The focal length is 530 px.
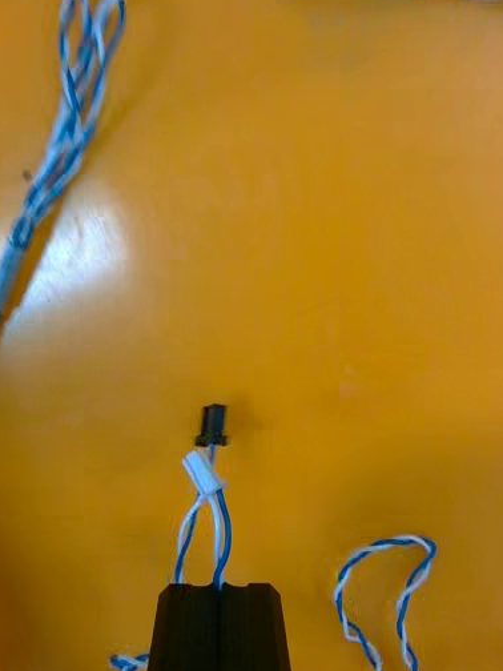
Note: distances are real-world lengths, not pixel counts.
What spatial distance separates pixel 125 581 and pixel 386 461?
0.275 ft

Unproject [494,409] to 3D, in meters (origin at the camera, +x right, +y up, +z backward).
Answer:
(0.057, -0.018, -0.127)

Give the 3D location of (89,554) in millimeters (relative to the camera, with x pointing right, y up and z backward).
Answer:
(-48, -65, -151)

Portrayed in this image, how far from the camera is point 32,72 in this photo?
0.417 ft

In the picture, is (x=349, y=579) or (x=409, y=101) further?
(x=349, y=579)

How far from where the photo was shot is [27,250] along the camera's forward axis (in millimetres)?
137

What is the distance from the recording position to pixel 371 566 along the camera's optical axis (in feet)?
0.455

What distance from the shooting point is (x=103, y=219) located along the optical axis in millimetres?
133

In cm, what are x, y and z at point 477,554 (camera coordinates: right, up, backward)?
(5.7, -5.5, -13.4)

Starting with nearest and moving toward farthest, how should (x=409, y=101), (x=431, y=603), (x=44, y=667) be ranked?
(x=409, y=101)
(x=431, y=603)
(x=44, y=667)

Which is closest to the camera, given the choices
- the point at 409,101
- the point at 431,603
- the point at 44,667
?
the point at 409,101

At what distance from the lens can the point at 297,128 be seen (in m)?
0.122

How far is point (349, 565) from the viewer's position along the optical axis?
140 millimetres

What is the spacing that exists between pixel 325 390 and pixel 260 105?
0.070 metres

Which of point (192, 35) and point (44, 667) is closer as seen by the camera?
point (192, 35)

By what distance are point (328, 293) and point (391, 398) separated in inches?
1.19

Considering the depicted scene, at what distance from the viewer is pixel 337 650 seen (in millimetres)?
145

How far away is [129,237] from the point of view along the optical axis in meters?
0.132

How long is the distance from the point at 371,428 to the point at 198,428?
0.044 meters

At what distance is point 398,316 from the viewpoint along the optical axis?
12.6 cm

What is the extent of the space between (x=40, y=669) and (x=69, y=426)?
0.280 ft

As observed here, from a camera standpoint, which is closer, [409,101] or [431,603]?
[409,101]
